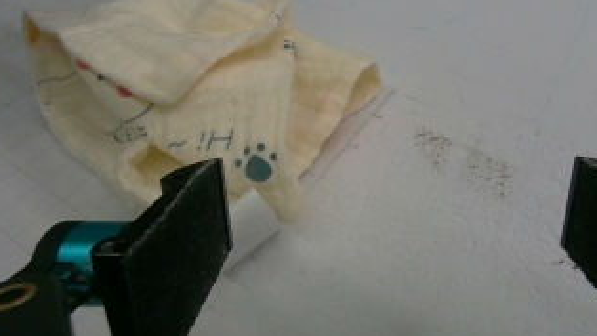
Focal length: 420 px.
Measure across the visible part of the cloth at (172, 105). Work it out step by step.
Real size ≈ 17.4 cm
Edge pixels: (42, 108), (366, 102)
Size in pixels = √((366 - 42)² + (108 - 102)²) = 324 px
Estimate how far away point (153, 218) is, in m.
0.07
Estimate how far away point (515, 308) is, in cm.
14.5
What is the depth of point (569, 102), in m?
0.21
